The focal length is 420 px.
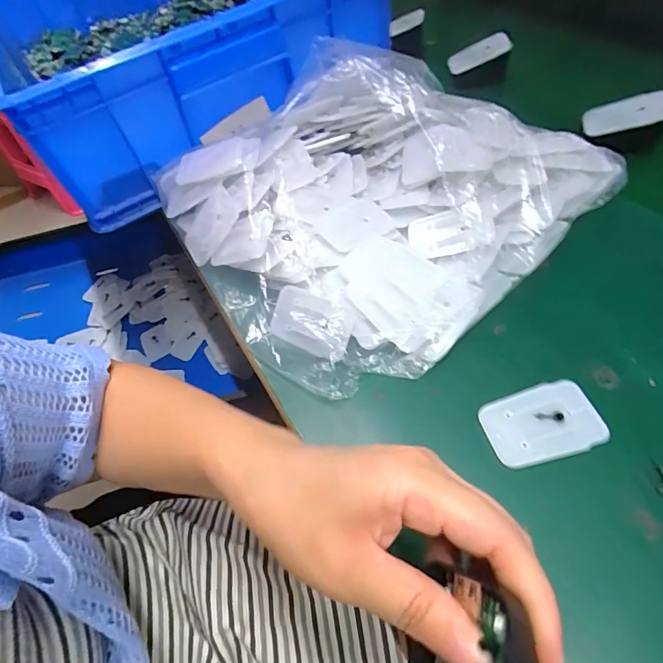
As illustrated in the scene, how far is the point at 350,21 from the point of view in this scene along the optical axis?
0.455 metres

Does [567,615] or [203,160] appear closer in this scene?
[567,615]

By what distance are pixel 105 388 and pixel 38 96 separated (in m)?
0.249

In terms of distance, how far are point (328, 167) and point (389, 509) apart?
0.355m

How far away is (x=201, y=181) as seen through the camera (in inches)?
15.42

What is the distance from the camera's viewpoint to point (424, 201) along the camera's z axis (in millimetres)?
378

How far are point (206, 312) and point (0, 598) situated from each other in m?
0.577

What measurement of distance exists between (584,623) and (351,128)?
0.439 metres

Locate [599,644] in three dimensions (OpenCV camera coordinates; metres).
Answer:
(0.131, 0.153, 0.208)

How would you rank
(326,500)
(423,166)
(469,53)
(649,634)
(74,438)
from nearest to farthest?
(326,500)
(649,634)
(74,438)
(423,166)
(469,53)

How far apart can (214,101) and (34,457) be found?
353mm

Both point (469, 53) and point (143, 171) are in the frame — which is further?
point (469, 53)

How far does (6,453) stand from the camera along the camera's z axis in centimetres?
20.7

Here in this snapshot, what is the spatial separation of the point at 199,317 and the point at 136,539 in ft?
1.401

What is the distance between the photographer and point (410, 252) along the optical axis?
1.150 feet

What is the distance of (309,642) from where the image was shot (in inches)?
11.88

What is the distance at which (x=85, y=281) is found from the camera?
862 mm

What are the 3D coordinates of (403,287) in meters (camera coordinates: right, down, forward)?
(0.055, -0.034, 0.322)

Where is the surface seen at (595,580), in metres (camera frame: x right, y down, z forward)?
(0.138, 0.130, 0.221)

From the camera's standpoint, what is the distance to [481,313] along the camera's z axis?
0.318 meters

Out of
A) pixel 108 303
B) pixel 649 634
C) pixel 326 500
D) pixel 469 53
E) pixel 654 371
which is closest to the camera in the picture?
pixel 326 500

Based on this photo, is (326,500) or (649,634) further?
(649,634)

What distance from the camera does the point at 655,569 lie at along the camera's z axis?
8.62 inches
